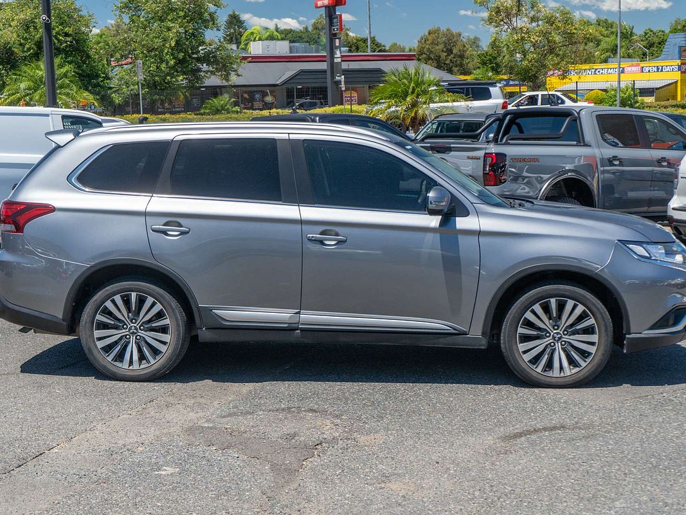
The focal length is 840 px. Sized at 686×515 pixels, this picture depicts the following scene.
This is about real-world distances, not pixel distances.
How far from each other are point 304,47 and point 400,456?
7572cm

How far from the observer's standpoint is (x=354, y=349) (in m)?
7.04

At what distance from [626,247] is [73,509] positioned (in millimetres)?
3834

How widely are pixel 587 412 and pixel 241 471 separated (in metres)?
2.26

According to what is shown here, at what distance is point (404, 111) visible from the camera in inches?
964

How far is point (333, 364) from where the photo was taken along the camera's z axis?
6559 mm

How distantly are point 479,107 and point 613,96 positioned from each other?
22508 millimetres

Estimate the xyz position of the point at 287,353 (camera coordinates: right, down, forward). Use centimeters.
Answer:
(-46, 79, 691)

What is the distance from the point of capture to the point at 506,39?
4218 cm

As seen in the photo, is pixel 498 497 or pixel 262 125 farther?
pixel 262 125

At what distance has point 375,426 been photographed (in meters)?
5.14

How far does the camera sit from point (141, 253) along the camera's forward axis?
589cm

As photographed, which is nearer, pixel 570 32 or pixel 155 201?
pixel 155 201

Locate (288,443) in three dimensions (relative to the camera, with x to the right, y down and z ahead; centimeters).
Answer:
(-31, 108, 487)

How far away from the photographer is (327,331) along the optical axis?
19.3ft

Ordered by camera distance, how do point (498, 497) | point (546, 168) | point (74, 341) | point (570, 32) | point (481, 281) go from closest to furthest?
point (498, 497)
point (481, 281)
point (74, 341)
point (546, 168)
point (570, 32)

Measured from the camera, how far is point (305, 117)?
47.3 ft

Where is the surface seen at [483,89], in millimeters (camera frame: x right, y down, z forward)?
(5370, -6417, 32310)

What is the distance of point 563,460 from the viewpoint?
4.57 meters

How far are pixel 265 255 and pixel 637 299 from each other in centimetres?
253

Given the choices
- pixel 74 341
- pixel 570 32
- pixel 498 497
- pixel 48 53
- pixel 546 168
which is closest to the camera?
pixel 498 497

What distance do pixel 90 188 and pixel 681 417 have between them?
429 centimetres
